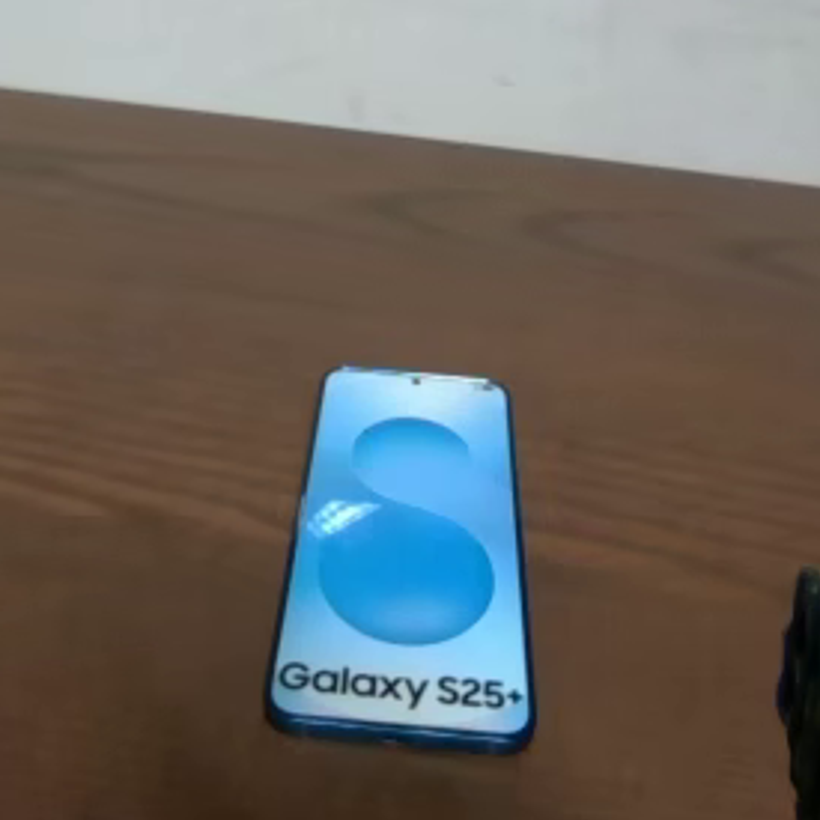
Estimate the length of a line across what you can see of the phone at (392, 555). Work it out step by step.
Actual span ≈ 7.5 cm
Opposite edges: (289, 546), (523, 568)
Apparent span = √((523 − 289)² + (568 − 546)²) = 235 px
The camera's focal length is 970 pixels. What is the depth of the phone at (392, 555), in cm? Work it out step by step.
Depth = focal length × actual span / apparent span = 970 × 7.5 / 235 = 31.0 cm
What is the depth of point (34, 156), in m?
0.547
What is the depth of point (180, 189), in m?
0.531
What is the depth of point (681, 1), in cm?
56.1
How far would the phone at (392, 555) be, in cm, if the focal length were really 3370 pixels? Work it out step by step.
Depth = focal length × actual span / apparent span = 3370 × 7.5 / 235 = 107.6 cm
